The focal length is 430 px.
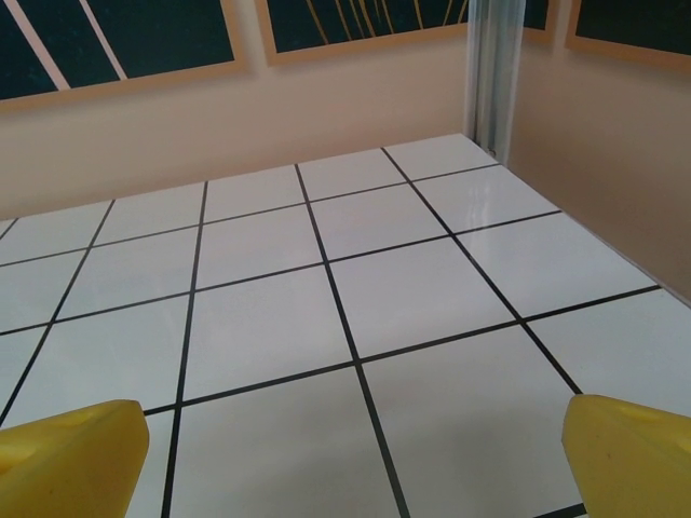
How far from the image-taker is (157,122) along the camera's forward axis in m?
0.437

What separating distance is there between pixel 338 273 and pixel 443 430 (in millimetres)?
138

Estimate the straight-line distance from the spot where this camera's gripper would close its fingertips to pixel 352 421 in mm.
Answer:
125

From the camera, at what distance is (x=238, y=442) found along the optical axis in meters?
0.208

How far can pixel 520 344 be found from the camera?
0.237 metres

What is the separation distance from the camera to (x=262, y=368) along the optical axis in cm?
24.4

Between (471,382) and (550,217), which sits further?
(550,217)

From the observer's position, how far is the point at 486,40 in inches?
17.83

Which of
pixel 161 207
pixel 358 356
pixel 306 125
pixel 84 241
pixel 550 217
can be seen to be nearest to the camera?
pixel 358 356

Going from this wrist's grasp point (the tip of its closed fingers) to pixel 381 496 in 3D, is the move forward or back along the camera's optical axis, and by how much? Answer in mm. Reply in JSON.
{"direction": "forward", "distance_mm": 86}

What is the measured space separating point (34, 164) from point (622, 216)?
0.554 metres

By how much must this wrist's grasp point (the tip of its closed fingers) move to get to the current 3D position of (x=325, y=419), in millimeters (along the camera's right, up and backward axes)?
(-12, -43, -120)

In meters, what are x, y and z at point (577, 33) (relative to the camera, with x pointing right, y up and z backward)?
(0.200, 0.198, -0.365)

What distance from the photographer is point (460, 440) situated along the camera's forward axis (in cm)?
19.5

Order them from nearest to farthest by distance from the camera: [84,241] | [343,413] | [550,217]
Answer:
[343,413] < [550,217] < [84,241]

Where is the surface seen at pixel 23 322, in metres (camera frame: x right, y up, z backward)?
(-0.232, -0.042, -0.304)

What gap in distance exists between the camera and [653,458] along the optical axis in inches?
2.63

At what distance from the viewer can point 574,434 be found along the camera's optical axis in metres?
0.088

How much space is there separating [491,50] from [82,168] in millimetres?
453

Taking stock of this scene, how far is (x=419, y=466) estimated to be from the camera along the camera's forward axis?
188mm

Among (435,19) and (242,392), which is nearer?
(242,392)

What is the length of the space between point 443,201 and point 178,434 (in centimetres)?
27.3

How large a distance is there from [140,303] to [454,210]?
0.256 m

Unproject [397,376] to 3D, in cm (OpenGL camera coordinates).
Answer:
(2.8, -6.1, -22.9)

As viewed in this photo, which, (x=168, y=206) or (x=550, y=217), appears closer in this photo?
(x=550, y=217)

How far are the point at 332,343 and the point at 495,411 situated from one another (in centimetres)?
9.7

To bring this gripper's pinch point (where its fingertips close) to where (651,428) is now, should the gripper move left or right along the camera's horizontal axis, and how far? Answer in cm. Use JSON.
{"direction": "right", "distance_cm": 5.0}
